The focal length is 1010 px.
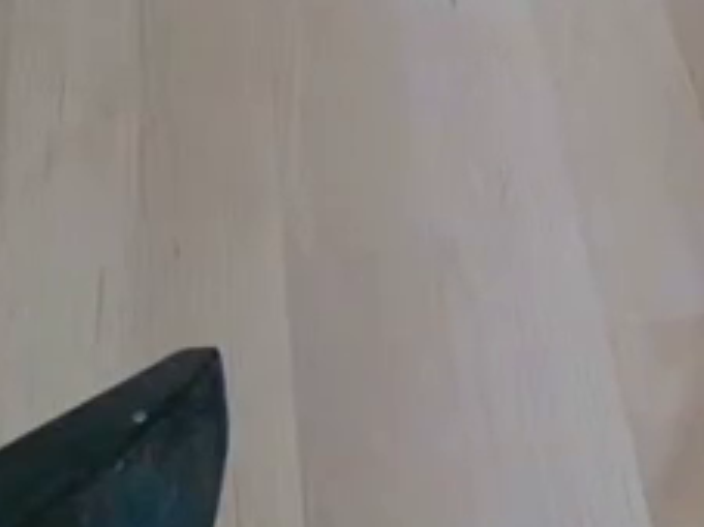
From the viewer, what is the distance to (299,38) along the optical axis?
14.08 inches

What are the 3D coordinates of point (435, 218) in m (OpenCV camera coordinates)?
(0.027, -0.014, 0.315)

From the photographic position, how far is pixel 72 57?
0.37 meters

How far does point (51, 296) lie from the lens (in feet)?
1.06

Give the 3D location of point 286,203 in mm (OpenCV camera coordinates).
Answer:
(-20, -20, 326)

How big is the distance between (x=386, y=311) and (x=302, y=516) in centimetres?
6.4

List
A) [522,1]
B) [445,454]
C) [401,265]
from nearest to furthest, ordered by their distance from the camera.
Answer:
[445,454]
[401,265]
[522,1]

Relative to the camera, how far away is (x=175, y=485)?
0.307ft

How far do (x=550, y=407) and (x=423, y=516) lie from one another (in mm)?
46

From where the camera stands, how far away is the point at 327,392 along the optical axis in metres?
0.29

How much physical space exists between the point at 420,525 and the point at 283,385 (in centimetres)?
5.7

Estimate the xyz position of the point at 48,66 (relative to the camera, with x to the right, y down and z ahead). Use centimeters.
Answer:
(-10.7, -7.0, 36.9)

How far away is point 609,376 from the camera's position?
282 millimetres

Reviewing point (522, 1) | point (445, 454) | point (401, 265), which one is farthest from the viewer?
point (522, 1)

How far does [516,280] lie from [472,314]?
0.02m

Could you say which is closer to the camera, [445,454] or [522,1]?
[445,454]

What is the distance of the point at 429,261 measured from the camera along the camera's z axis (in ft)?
1.01

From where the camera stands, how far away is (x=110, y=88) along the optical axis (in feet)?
1.18

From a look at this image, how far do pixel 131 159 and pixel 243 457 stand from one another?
11.3cm

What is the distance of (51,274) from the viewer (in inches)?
12.91

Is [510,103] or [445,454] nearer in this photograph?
[445,454]

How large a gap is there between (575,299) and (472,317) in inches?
1.22
